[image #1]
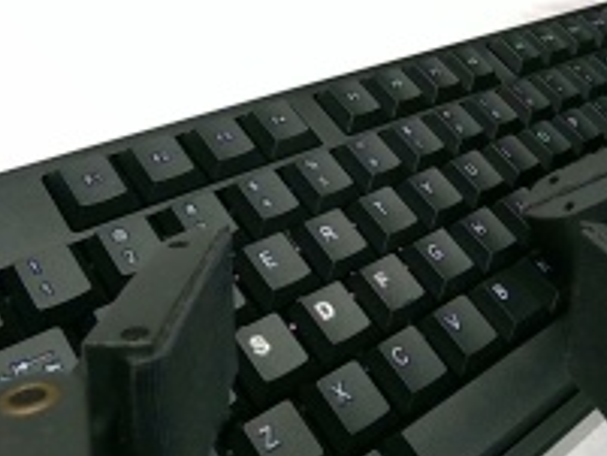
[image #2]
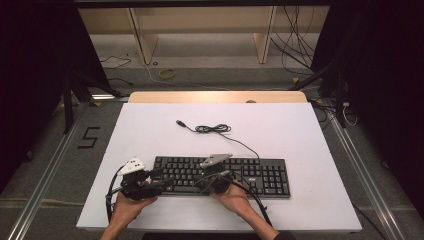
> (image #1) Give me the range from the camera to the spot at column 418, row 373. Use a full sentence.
The distance from the camera to the spot at column 418, row 373 is 15.4 cm.
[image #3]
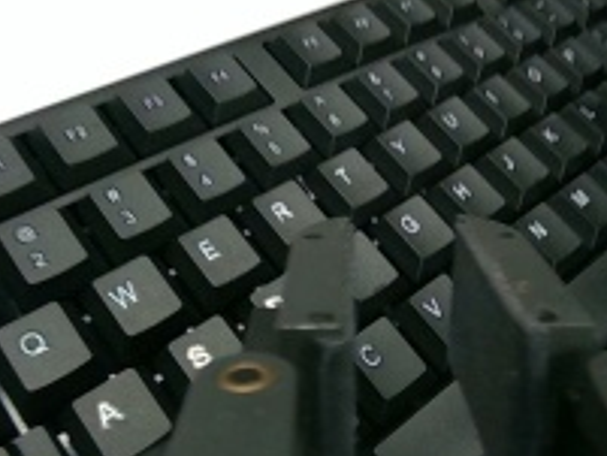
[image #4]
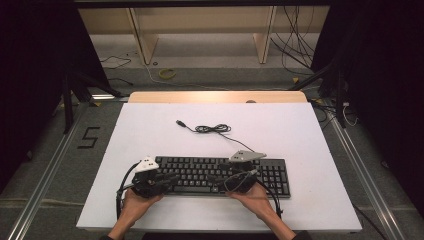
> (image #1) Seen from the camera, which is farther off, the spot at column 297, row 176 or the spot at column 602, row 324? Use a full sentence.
Ranking the spot at column 297, row 176 and the spot at column 602, row 324 by depth, the farther comes out as the spot at column 297, row 176.
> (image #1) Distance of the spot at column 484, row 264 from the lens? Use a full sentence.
The spot at column 484, row 264 is at a depth of 18.1 cm.
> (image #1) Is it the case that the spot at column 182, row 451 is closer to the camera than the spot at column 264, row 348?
yep
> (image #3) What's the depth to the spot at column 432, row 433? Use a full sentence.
The z-distance from the camera to the spot at column 432, row 433 is 12.7 cm.
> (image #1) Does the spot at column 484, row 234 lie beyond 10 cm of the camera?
yep
